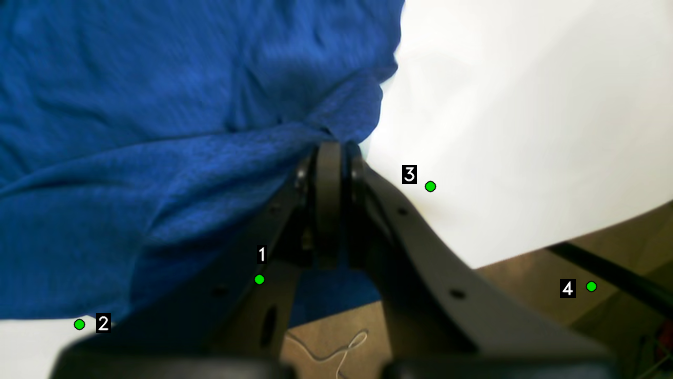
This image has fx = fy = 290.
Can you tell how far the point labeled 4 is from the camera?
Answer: Depth: 111.3 cm.
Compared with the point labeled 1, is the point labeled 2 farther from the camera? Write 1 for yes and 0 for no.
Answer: 1
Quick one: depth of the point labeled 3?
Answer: Approximately 22.0 cm.
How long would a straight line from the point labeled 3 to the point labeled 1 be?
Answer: It comes to 18.2 cm.
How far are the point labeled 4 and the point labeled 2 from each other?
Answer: Roughly 151.3 cm in a straight line.
